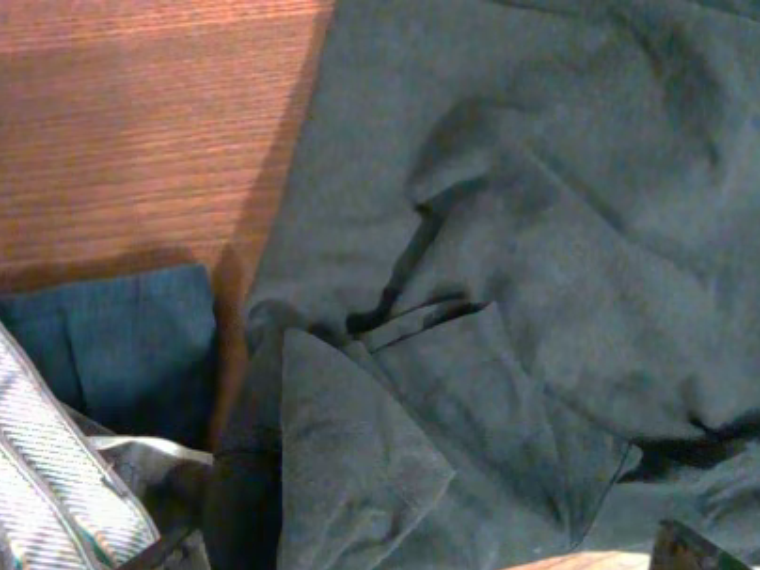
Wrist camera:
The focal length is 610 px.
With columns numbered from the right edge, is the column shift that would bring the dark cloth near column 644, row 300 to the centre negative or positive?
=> positive
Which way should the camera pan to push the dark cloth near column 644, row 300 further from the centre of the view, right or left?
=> left
